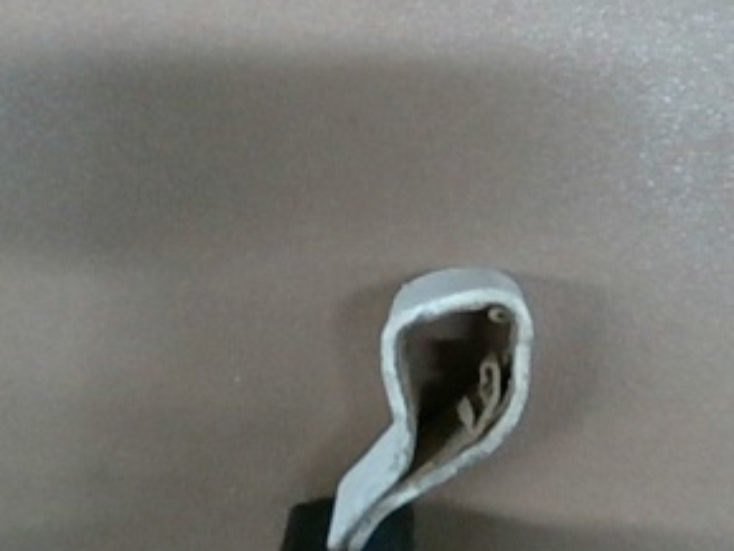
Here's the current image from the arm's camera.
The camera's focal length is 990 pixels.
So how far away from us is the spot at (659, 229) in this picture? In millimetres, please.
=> 146
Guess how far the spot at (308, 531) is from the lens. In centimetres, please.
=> 15.2
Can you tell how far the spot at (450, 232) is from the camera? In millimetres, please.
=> 149
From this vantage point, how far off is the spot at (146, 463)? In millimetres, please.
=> 160
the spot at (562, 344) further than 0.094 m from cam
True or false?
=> True.
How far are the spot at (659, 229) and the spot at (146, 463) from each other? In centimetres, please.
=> 8.8
